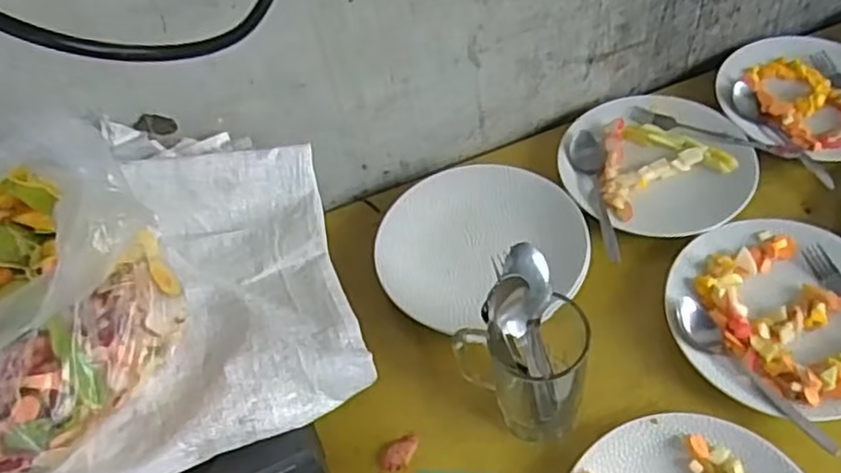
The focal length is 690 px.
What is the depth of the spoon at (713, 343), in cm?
56.7
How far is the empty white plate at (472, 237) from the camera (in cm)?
67.9
